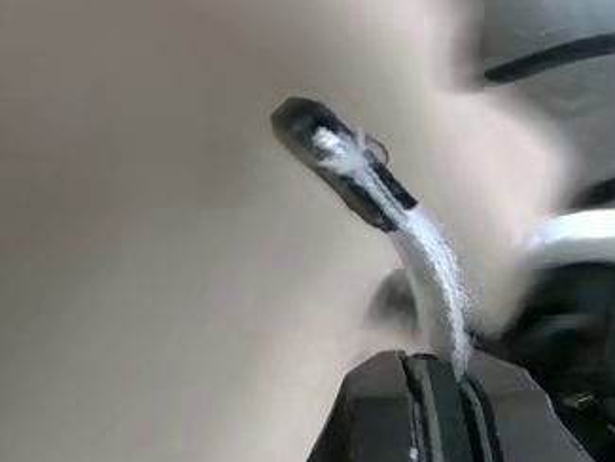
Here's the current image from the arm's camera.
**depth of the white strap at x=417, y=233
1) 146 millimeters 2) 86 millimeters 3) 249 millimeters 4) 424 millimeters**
2

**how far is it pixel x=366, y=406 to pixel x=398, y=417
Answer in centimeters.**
0.4 centimeters

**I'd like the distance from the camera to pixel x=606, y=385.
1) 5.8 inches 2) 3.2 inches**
1

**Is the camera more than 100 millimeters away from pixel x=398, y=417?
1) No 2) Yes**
1

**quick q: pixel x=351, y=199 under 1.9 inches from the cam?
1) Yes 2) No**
2

